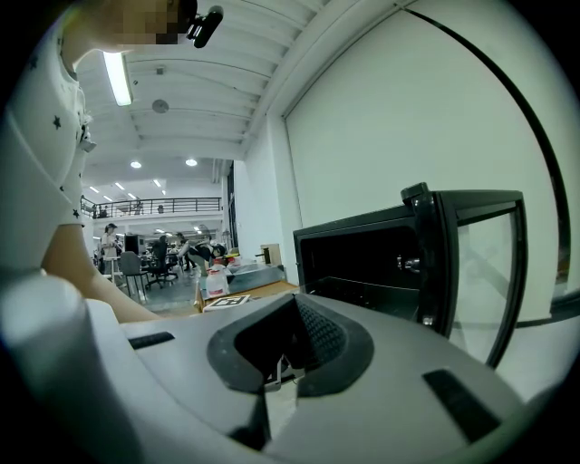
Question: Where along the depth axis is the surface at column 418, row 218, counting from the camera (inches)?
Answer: Around 5.1 in.

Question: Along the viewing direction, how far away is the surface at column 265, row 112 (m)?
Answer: 1.491 m, roughly.

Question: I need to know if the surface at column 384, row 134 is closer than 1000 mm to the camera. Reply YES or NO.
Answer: YES

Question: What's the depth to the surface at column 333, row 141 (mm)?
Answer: 936 mm from the camera.

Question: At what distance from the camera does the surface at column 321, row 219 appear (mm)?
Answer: Somewhere near 1118 mm.

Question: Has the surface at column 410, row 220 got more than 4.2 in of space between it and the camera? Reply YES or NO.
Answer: YES

